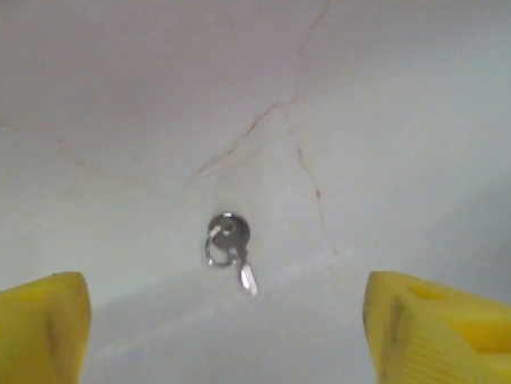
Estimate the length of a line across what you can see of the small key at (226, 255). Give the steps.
Actual span ≈ 1.4 cm
Edges: (207, 258), (248, 252)
Apparent span = √((248 − 207)² + (258 − 252)²) = 41 px
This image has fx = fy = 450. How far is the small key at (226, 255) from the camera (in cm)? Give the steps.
Depth = focal length × actual span / apparent span = 450 × 1.4 / 41 = 15.4 cm
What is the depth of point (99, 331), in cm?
14.3
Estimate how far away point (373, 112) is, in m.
0.16
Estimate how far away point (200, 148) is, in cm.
14.8
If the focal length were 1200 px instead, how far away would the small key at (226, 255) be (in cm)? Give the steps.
Depth = focal length × actual span / apparent span = 1200 × 1.4 / 41 = 41.0 cm
